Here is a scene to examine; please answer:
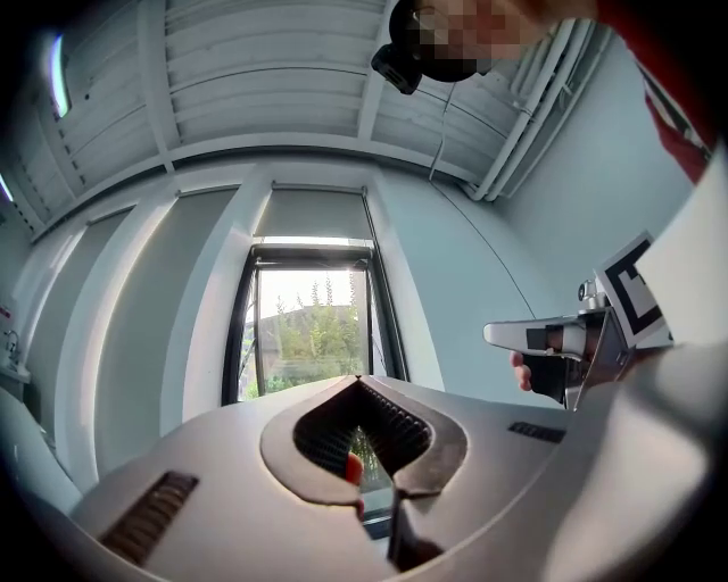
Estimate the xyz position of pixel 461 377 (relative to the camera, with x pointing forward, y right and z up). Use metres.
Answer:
(0.472, 0.320, -0.279)

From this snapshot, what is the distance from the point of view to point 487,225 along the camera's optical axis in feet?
3.747

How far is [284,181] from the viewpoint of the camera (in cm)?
114.3

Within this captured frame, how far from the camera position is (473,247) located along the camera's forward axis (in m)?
0.896

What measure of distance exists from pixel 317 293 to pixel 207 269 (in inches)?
24.10

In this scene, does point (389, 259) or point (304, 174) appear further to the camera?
point (304, 174)

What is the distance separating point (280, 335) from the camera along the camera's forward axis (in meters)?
0.940

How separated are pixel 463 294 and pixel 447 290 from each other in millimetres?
84

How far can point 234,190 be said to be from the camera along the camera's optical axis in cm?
106.8

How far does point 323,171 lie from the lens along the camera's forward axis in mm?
1137

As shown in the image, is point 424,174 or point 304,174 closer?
point 304,174

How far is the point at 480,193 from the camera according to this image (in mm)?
1316

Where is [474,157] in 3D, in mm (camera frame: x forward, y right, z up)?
(1265, 1126, 1329)

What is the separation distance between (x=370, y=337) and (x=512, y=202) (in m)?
1.951

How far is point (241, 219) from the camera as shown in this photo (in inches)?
27.96

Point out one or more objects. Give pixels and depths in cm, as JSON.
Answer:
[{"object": "pale panel", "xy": [314, 214], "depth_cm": 107.5}]

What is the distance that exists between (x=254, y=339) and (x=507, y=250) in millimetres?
1755

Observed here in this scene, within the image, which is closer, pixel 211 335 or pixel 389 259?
pixel 211 335
